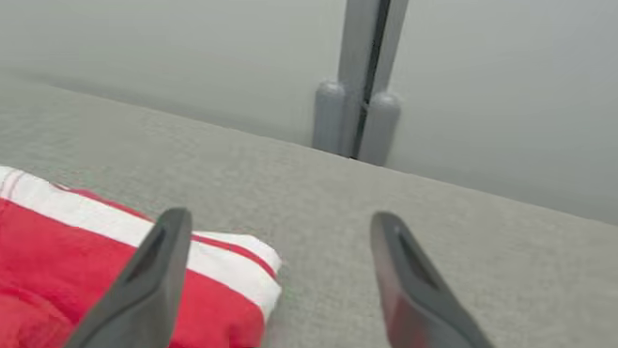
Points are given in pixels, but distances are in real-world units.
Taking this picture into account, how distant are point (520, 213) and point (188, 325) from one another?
0.230 meters

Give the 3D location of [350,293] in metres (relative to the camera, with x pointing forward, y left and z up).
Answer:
(0.243, -0.022, -0.063)

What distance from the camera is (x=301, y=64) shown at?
0.580 meters

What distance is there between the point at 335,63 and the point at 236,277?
0.409 metres

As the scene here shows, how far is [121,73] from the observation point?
0.695 meters

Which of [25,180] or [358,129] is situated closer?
[25,180]

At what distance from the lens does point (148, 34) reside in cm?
62.5

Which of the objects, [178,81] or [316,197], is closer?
[316,197]

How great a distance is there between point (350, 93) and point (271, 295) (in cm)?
41.8

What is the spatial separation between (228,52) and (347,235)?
0.402m

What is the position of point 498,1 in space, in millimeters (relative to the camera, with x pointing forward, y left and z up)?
(462, -183, 167)

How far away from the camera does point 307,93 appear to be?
23.96 inches

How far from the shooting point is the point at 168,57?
0.641 meters

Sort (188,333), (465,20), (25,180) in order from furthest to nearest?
1. (465,20)
2. (25,180)
3. (188,333)

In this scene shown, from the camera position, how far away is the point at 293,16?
54.0 cm

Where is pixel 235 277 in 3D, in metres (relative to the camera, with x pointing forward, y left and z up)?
(0.202, 0.033, -0.046)

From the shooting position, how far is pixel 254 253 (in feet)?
0.722

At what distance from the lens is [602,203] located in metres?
0.578

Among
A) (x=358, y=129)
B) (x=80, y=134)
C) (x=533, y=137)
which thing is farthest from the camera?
(x=358, y=129)

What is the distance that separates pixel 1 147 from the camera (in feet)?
1.025

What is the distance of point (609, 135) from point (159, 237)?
55.7cm

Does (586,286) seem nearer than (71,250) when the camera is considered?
No

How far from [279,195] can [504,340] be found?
0.502ft
